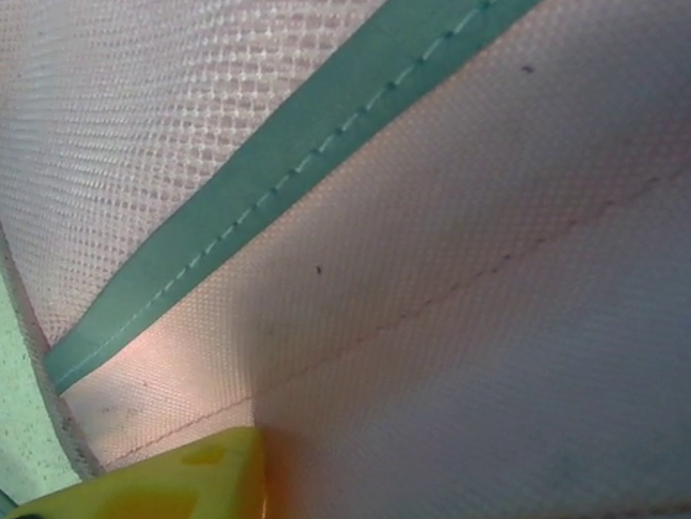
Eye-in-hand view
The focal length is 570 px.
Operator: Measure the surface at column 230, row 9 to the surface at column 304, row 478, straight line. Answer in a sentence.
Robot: I get 7.3 centimetres.
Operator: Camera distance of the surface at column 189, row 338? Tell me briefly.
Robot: Estimated at 10.0 centimetres.
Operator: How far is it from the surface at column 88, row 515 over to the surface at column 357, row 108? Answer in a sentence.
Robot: I get 5.9 centimetres.
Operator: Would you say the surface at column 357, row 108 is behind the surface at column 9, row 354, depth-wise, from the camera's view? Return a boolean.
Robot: False
